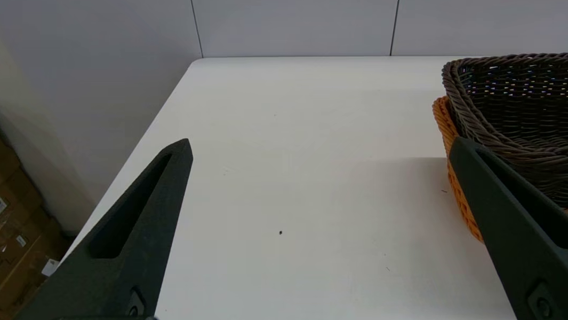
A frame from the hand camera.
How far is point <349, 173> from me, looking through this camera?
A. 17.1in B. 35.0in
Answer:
A. 17.1in
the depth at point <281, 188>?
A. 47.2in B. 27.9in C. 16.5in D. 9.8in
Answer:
C. 16.5in
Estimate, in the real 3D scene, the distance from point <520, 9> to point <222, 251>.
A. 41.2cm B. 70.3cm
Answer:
B. 70.3cm
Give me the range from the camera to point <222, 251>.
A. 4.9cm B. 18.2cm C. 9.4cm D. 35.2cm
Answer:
D. 35.2cm
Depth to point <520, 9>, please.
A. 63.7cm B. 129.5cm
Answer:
A. 63.7cm
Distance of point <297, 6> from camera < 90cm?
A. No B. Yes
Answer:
B. Yes
